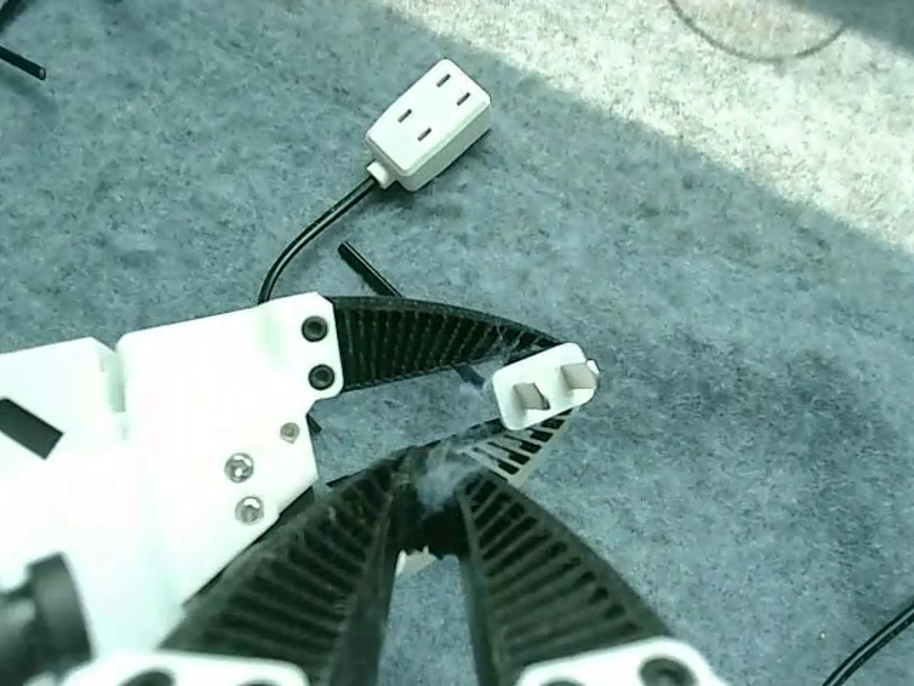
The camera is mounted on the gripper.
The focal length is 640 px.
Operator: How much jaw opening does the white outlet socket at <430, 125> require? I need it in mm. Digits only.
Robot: 34
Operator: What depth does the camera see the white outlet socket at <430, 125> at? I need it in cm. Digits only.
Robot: 26.5
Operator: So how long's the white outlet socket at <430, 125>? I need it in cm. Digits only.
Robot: 5.7
